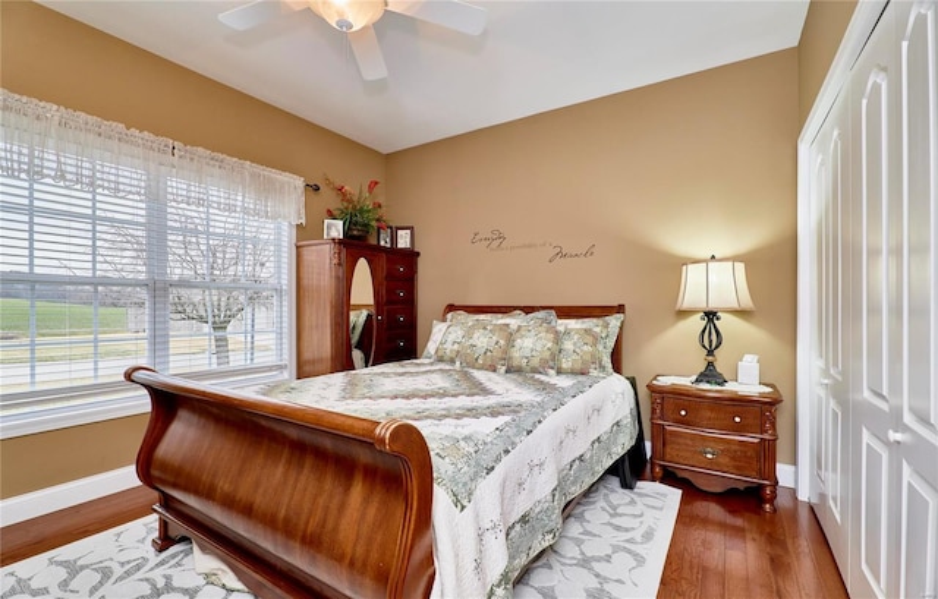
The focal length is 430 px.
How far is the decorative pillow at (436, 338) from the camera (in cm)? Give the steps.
Endpoints: (443, 321), (429, 359)
True span ≈ 32.6 cm
Span in the image = √((443 - 429)² + (359 - 321)²) = 40 px
Depth = focal length · true span / span in the image = 430 · 32.6 / 40 = 350.4 cm
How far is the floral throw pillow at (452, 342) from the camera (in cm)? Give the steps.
Endpoints: (458, 322), (444, 361)
True span ≈ 30.8 cm
Span in the image = √((458 - 444)² + (361 - 322)²) = 41 px
Depth = focal length · true span / span in the image = 430 · 30.8 / 41 = 323.0 cm
